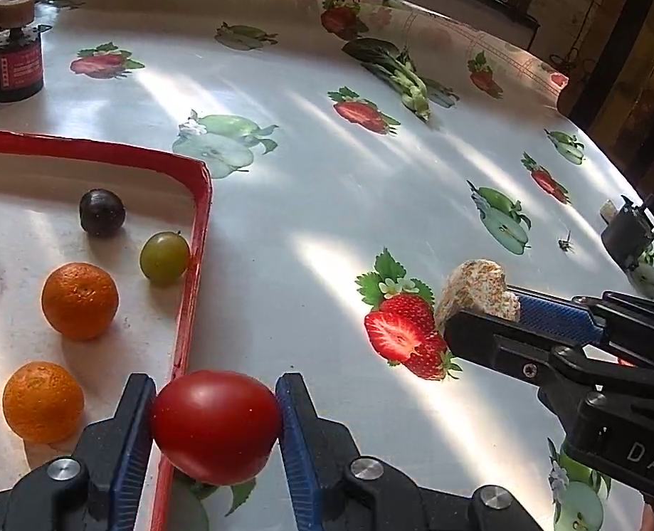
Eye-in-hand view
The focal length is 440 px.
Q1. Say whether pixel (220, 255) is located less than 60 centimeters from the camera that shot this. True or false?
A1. True

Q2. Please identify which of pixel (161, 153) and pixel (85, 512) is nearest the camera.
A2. pixel (85, 512)

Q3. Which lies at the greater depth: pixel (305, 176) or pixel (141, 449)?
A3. pixel (305, 176)

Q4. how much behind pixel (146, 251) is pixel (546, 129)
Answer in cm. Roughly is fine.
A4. 46

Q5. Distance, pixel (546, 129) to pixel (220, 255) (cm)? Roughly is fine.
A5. 66

